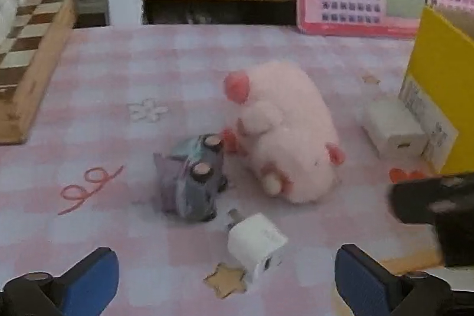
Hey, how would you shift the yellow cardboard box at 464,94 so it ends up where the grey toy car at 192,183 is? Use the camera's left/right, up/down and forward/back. left 0.206 m, then down 0.064 m, then back 0.028 m
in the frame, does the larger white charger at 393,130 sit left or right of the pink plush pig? right
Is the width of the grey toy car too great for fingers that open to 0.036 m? yes
